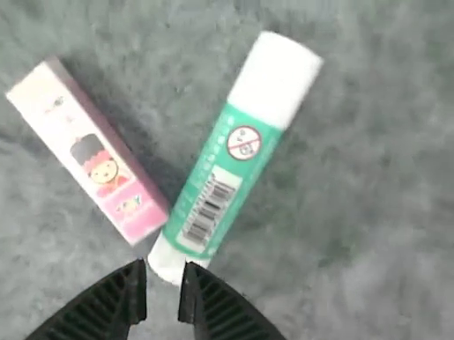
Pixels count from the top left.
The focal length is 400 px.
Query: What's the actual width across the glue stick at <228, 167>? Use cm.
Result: Around 1.9 centimeters, I'd say.
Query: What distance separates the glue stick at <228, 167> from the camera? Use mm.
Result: Around 119 millimeters.
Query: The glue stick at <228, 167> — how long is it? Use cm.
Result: Around 8.2 centimeters, longest side.
